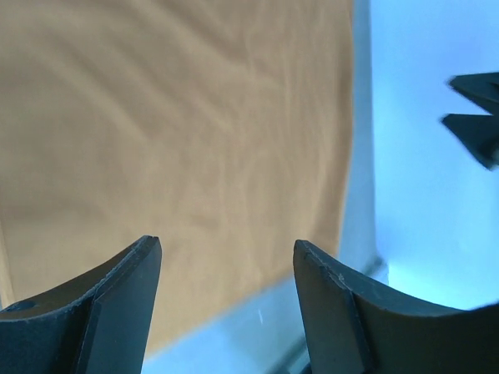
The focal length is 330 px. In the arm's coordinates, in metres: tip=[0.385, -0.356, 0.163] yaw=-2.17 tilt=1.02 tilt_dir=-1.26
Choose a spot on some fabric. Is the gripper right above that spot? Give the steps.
Fabric: pixel (188, 123)
Spot straight below the gripper: (93, 207)
Gap right in the picture ~ 0.091 m
Gap up in the picture ~ 0.069 m
Picture right, in the arm's axes = (cos(yaw), sin(yaw)) = (cos(-2.17), sin(-2.17)) = (-0.564, -0.826)
Picture up, in the arm's axes = (-sin(yaw), cos(yaw)) = (0.826, -0.564)
Move = gap right * picture right + gap up * picture up = 0.091 * (-0.564, -0.826) + 0.069 * (0.826, -0.564) = (0.006, -0.114) m
New position = tip + move = (0.385, -0.356) + (0.006, -0.114) = (0.391, -0.470) m
Length of the move = sqrt(0.006**2 + (-0.114)**2) = 0.114 m
Lined up (within 0.02 m)? 0.114 >= 0.02, so no
